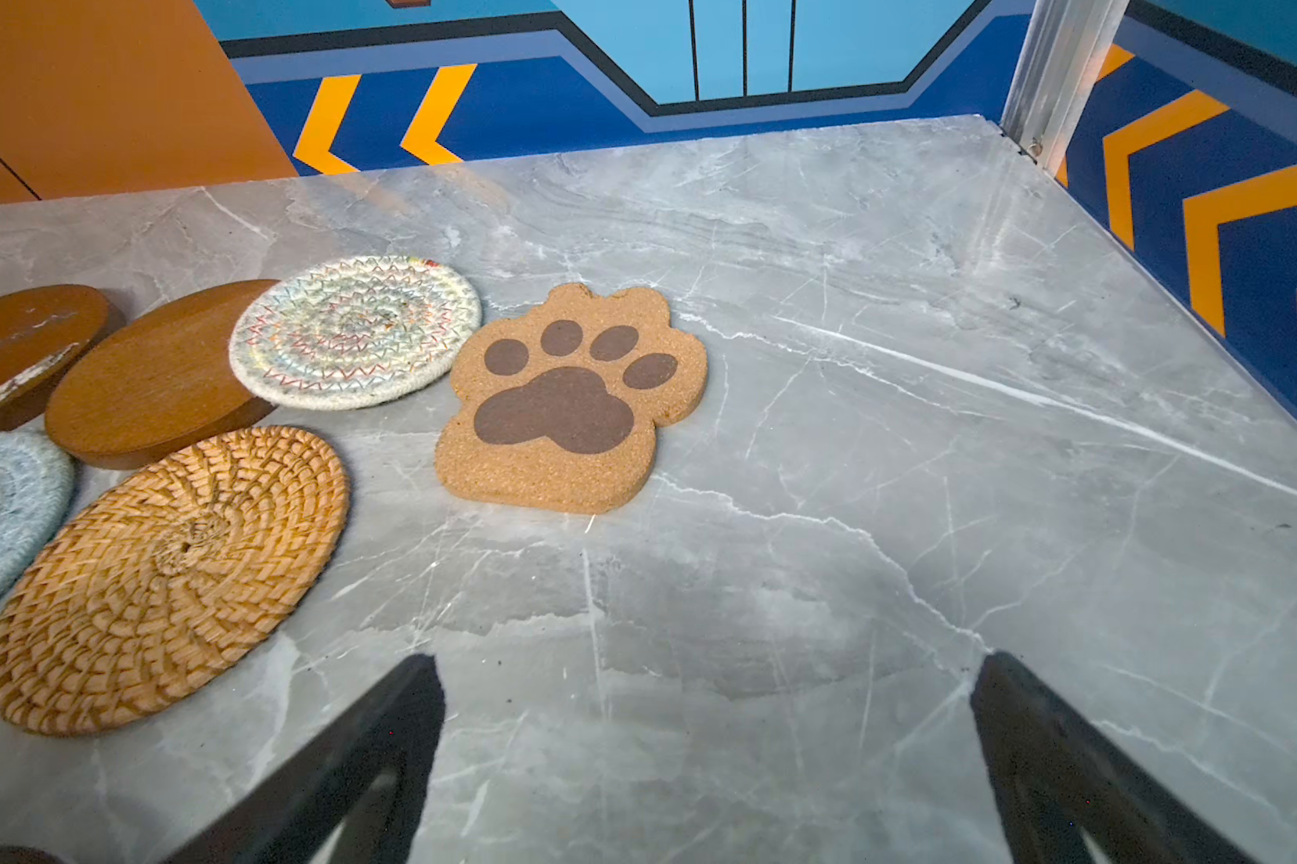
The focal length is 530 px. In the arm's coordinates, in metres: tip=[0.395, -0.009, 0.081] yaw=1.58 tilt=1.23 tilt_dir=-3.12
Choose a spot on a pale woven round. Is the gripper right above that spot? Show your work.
Pale woven round: at (359, 330)
Spot straight below the gripper: (722, 765)
Gap right in the picture ≈ -0.172 m
Gap up in the picture ≈ 0.168 m
Picture right, in the arm's axes = (cos(yaw), sin(yaw)) = (cos(1.58), sin(1.58)) = (-0.009, 1.000)
Picture up, in the arm's axes = (-sin(yaw), cos(yaw)) = (-1.000, -0.009)
Move = gap right × picture right + gap up × picture up = -0.172 × (-0.009, 1.000) + 0.168 × (-1.000, -0.009) = (-0.166, -0.174) m
Goal = tip + move = (0.395, -0.009) + (-0.166, -0.174) = (0.229, -0.183) m
Distance to move = √((-0.166)² + (-0.174)²) = 0.240 m
Lined up (within 0.02 m)? 0.240 ≥ 0.02, so no
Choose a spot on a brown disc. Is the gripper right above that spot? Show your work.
Brown disc: at (150, 396)
Spot straight below the gripper: (722, 765)
Gap right in the picture ≈ -0.256 m
Gap up in the picture ≈ 0.133 m
Picture right, in the arm's axes = (cos(yaw), sin(yaw)) = (cos(1.58), sin(1.58)) = (-0.009, 1.000)
Picture up, in the arm's axes = (-sin(yaw), cos(yaw)) = (-1.000, -0.009)
Move = gap right × picture right + gap up × picture up = -0.256 × (-0.009, 1.000) + 0.133 × (-1.000, -0.009) = (-0.131, -0.257) m
Goal = tip + move = (0.395, -0.009) + (-0.131, -0.257) = (0.264, -0.266) m
Distance to move = √((-0.131)² + (-0.257)²) = 0.288 m
Lined up (within 0.02 m)? 0.288 ≥ 0.02, so no
